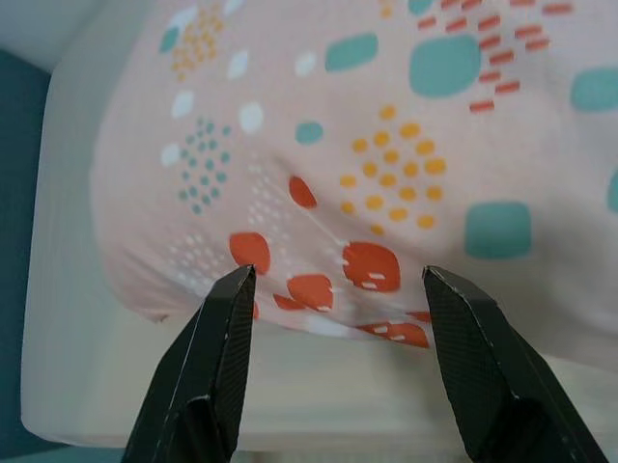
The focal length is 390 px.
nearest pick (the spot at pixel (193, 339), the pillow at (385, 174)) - The spot at pixel (193, 339).
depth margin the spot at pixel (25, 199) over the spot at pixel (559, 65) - 30.3 in.
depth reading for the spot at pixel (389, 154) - 5.3 in.
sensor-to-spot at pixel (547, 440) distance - 2.6 in.
